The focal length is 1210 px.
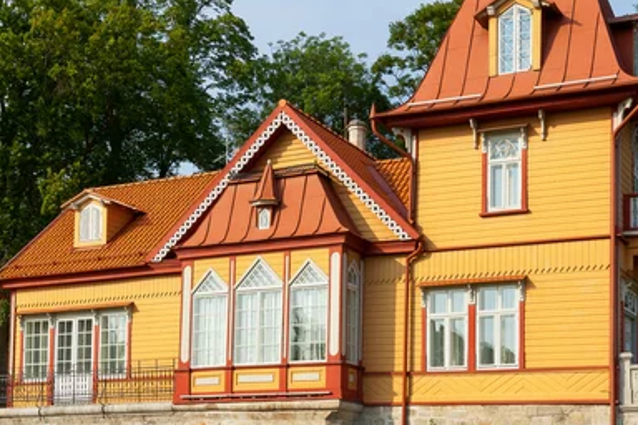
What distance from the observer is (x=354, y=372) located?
24.8 metres

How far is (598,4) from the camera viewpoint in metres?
24.9

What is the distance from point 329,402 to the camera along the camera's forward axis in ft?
78.6

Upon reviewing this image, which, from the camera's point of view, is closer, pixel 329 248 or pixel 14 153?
pixel 329 248

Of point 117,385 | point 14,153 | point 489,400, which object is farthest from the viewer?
point 14,153

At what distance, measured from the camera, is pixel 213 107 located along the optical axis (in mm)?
49725

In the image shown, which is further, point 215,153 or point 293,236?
point 215,153

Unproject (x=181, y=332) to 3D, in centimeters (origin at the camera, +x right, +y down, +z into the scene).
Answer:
(-298, 262, 2650)

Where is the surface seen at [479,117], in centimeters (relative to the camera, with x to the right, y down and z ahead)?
(327, -195, 2459)

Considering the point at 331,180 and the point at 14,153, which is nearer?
the point at 331,180

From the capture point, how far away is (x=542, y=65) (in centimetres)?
2461

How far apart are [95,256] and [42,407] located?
13.0 ft

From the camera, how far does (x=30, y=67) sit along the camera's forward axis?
39.0 metres

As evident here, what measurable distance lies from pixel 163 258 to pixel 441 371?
732 cm

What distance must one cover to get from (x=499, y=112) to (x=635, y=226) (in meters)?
3.55

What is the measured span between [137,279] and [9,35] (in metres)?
12.9

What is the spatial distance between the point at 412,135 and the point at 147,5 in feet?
83.7

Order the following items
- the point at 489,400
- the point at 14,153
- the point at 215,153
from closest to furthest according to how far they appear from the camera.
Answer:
the point at 489,400 → the point at 14,153 → the point at 215,153

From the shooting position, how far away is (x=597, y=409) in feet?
74.0

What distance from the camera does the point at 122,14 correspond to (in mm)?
40673

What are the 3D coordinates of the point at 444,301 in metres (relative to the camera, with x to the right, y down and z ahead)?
(2.58, 1.83, 24.77)

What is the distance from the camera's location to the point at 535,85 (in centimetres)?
2431

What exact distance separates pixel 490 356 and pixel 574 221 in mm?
3145
